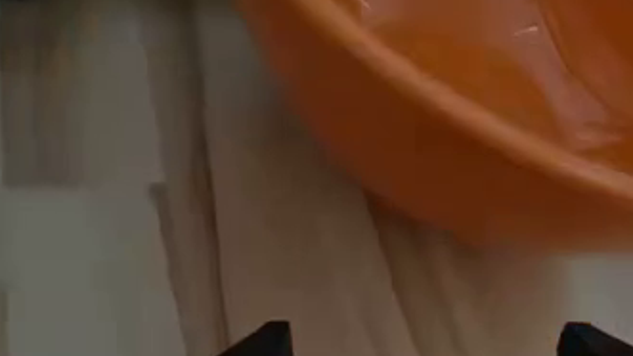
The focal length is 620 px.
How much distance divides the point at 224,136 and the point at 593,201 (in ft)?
0.444

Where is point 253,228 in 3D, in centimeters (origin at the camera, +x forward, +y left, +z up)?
(20.9, 2.1, -1.7)

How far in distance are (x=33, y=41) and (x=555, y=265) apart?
210 millimetres

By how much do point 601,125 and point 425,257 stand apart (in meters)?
0.084

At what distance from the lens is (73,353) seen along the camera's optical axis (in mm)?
169

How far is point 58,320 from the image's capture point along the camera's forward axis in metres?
0.174

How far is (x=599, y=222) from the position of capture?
14.5 centimetres

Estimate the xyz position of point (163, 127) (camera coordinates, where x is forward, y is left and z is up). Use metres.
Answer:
(0.225, 0.053, 0.017)

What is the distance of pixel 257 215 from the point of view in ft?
0.698

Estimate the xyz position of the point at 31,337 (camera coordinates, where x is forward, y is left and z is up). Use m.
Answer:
(0.169, 0.076, -0.043)

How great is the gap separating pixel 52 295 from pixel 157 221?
0.127ft

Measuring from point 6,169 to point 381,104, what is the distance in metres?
0.123

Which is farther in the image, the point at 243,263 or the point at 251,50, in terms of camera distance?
the point at 251,50

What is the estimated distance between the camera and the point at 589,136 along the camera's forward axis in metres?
0.227

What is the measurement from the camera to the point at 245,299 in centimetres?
19.2

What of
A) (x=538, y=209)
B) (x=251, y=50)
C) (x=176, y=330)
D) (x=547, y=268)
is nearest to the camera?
(x=538, y=209)

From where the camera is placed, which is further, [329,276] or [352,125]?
[329,276]

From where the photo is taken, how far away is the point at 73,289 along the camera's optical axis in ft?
0.591

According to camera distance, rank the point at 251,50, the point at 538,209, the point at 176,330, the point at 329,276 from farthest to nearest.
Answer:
the point at 251,50
the point at 329,276
the point at 176,330
the point at 538,209

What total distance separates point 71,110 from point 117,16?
5.2 cm

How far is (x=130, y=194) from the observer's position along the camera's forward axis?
20.5 cm

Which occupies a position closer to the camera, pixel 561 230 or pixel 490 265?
pixel 561 230

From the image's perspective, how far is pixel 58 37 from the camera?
238mm
